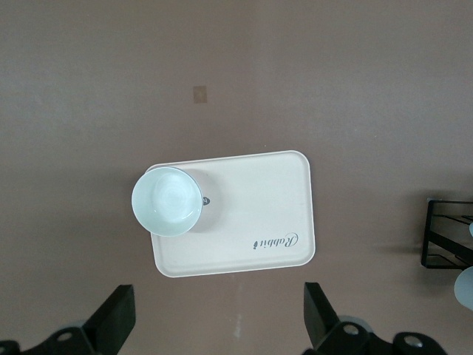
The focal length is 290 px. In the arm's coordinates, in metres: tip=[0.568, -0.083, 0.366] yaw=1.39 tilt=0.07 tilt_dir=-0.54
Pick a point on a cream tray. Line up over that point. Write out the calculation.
Cream tray: at (259, 214)
Where the gripper would land: (238, 182)
Error right in the picture ~ 0.038 m
Error up in the picture ~ -0.061 m
Picture right, in the arm's axes = (cos(yaw), sin(yaw)) = (cos(1.39), sin(1.39)) = (0.180, 0.984)
Picture up, in the arm's axes = (-sin(yaw), cos(yaw)) = (-0.984, 0.180)
Move = error right * picture right + error up * picture up = 0.038 * (0.180, 0.984) + (-0.061) * (-0.984, 0.180) = (0.067, 0.026) m
New position = tip + move = (0.568, -0.083) + (0.067, 0.026) = (0.635, -0.057) m
Distance to move = sqrt(0.067**2 + 0.026**2) = 0.072 m
Lined up already (within 0.02 m)? 0.072 >= 0.02, so no
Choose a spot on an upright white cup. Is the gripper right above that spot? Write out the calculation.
Upright white cup: at (168, 200)
Where the gripper would land: (238, 182)
Error right in the picture ~ -0.126 m
Error up in the picture ~ -0.027 m
Picture right, in the arm's axes = (cos(yaw), sin(yaw)) = (cos(1.39), sin(1.39)) = (0.180, 0.984)
Picture up, in the arm's axes = (-sin(yaw), cos(yaw)) = (-0.984, 0.180)
Move = error right * picture right + error up * picture up = -0.126 * (0.180, 0.984) + (-0.027) * (-0.984, 0.180) = (0.004, -0.129) m
New position = tip + move = (0.568, -0.083) + (0.004, -0.129) = (0.572, -0.212) m
Distance to move = sqrt(0.004**2 + (-0.129)**2) = 0.129 m
Lined up (within 0.02 m)? 0.129 >= 0.02, so no
